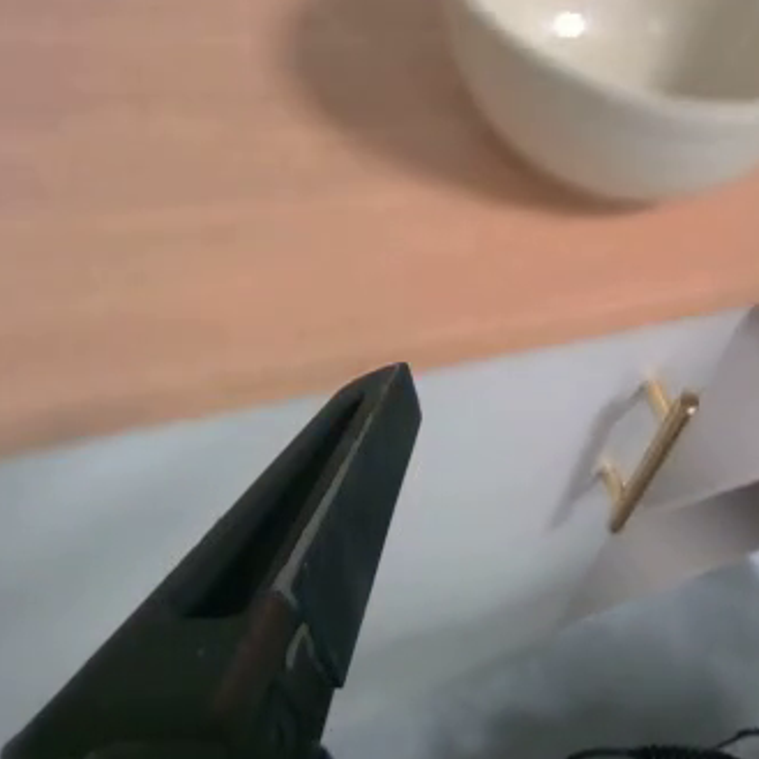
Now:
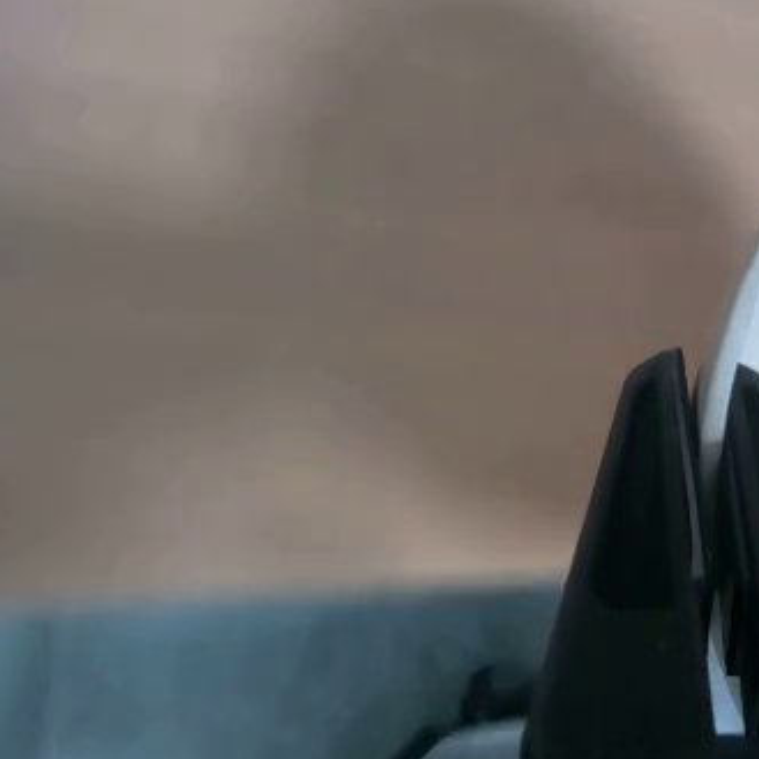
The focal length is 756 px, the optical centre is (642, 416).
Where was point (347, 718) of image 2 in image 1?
out of view
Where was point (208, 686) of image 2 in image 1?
out of view
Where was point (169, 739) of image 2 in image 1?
out of view
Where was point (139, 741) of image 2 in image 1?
out of view
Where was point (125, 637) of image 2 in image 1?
out of view
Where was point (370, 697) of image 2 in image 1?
out of view
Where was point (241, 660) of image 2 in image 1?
out of view
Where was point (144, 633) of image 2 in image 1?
out of view
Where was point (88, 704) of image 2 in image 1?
out of view
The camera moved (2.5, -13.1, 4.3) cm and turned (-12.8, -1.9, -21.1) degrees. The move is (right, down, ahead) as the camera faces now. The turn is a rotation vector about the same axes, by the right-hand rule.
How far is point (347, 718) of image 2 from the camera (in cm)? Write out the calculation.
In image 1: out of view, so can't triangulate
Estimated depth ≈ 87.0 cm
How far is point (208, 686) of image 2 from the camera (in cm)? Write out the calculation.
In image 1: out of view, so can't triangulate
Estimated depth ≈ 81.9 cm
